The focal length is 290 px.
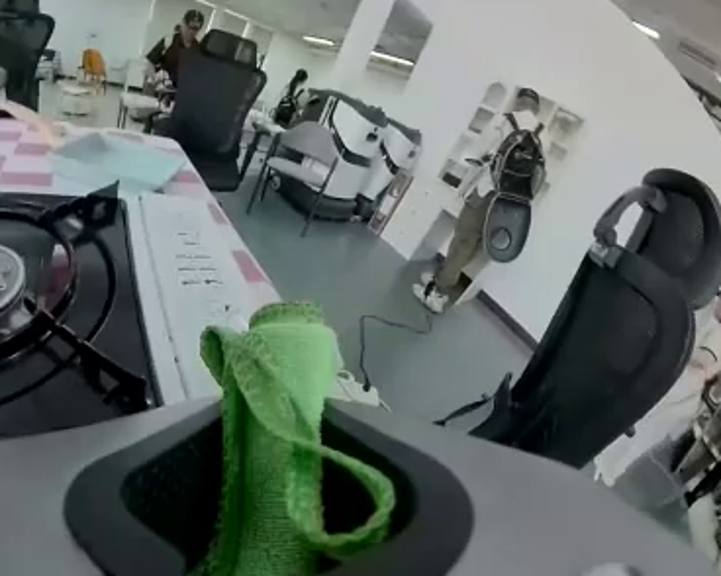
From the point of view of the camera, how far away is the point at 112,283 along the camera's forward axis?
146mm

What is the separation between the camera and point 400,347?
178.0 centimetres

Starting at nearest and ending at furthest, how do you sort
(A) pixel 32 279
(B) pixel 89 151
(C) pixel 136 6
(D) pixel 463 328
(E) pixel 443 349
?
(A) pixel 32 279
(B) pixel 89 151
(E) pixel 443 349
(D) pixel 463 328
(C) pixel 136 6

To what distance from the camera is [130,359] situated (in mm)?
124

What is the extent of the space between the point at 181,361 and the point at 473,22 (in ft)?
12.757

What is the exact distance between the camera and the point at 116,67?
3251 millimetres

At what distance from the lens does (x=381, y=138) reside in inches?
96.97

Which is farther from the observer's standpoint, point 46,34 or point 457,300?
point 457,300

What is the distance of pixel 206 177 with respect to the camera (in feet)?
3.962

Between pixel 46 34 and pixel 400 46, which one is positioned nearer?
pixel 46 34

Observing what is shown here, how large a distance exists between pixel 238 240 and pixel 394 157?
2.790 meters

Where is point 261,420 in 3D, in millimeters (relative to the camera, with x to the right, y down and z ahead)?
(-25, 37, 74)

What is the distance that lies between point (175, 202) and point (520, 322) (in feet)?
10.417

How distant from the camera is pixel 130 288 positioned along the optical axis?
15.2 cm

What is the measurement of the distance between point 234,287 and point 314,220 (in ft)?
7.893

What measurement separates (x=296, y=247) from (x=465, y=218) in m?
1.235

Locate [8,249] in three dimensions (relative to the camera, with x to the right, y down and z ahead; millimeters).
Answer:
(-222, -19, 103)

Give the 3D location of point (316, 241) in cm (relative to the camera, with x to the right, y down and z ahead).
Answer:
(-33.2, -35.5, 224.2)

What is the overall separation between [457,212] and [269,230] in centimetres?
164.9

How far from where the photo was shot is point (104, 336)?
0.400ft

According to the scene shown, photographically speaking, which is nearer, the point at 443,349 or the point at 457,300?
the point at 443,349

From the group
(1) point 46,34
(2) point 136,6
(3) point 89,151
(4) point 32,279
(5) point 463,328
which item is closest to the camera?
(4) point 32,279

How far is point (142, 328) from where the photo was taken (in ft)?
0.463
